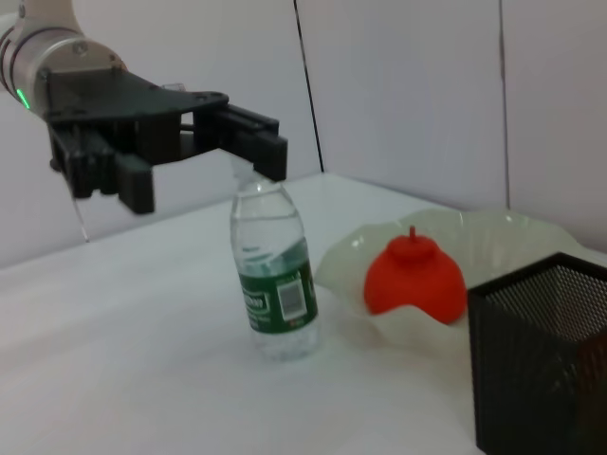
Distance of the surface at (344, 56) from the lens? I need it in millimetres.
It's 846 millimetres away.
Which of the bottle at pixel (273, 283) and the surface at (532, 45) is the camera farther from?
The surface at (532, 45) is deeper.
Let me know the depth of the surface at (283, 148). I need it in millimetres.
About 316 millimetres.
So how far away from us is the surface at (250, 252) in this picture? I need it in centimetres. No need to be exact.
Estimated at 44 centimetres.
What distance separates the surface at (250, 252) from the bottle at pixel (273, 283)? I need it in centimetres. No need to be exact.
Just about 3 centimetres.
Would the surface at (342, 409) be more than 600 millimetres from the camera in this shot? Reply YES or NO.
NO
